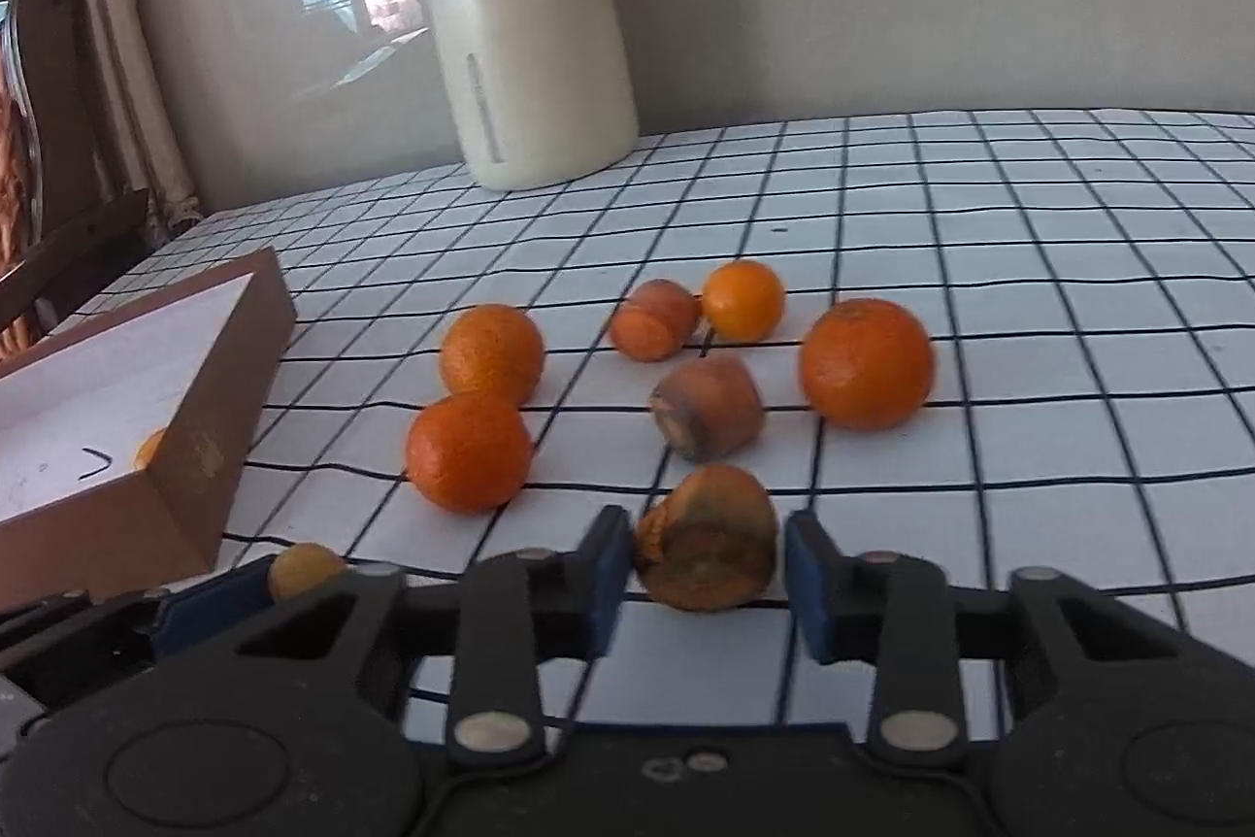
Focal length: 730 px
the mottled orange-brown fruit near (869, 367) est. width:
4.1cm
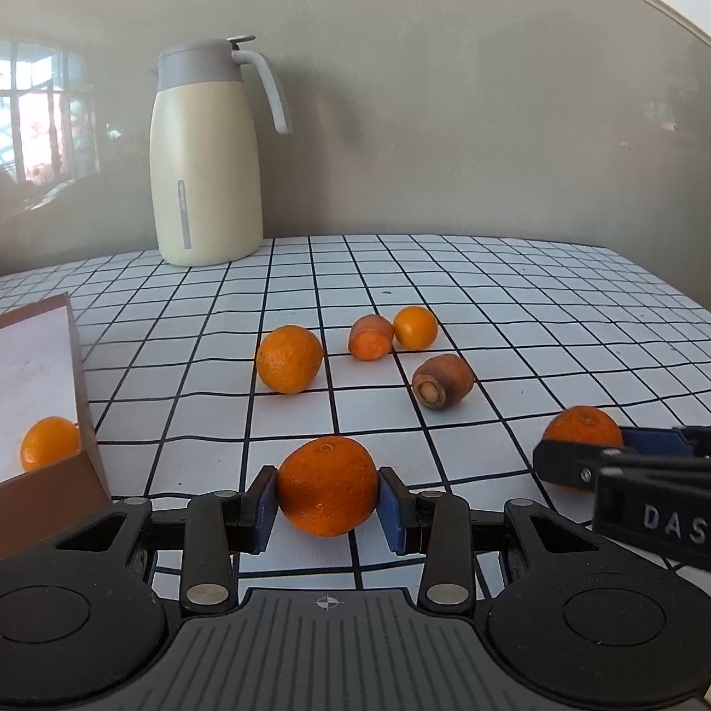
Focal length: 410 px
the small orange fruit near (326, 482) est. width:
3.5cm
